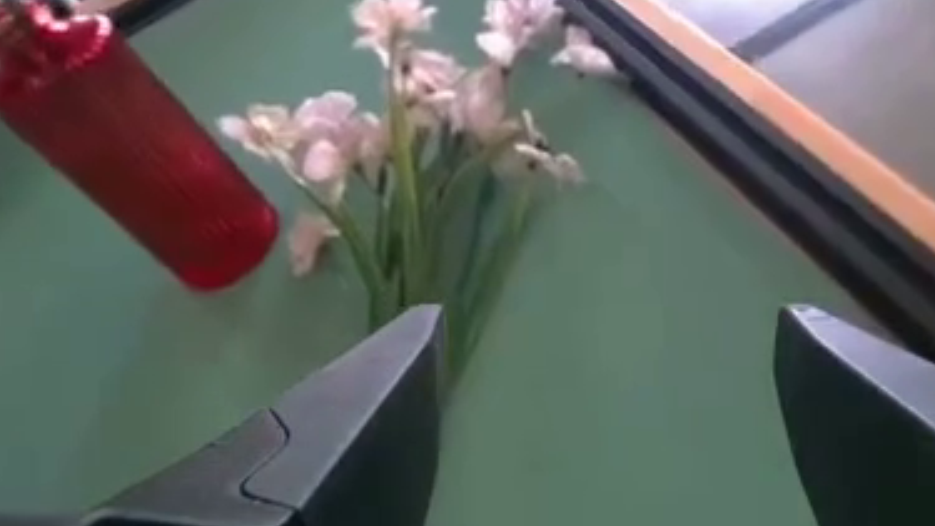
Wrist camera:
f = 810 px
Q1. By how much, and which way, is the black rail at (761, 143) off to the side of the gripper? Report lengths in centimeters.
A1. Right 7 centimeters.

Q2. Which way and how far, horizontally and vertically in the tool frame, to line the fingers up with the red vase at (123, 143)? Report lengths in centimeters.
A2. Left 17 centimeters and down 3 centimeters.

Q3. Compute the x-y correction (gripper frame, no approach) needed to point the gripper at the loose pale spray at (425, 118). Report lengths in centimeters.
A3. Left 6 centimeters and down 2 centimeters.

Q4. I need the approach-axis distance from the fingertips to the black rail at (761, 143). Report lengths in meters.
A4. 0.19 meters.

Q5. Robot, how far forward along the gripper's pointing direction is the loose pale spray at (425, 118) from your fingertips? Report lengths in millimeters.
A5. 212 millimeters.

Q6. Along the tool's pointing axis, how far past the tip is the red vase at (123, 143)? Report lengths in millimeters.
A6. 193 millimeters.

